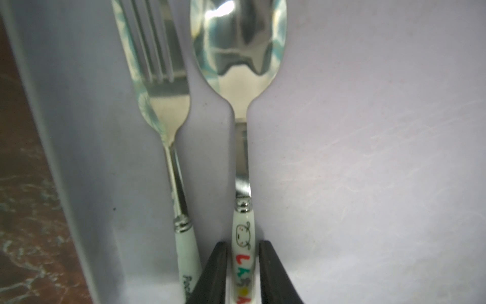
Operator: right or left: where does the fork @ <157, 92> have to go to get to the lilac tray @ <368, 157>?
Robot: Right
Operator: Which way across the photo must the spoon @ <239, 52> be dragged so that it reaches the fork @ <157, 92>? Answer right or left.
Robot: Left
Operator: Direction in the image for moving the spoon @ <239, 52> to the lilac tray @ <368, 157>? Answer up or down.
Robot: Down
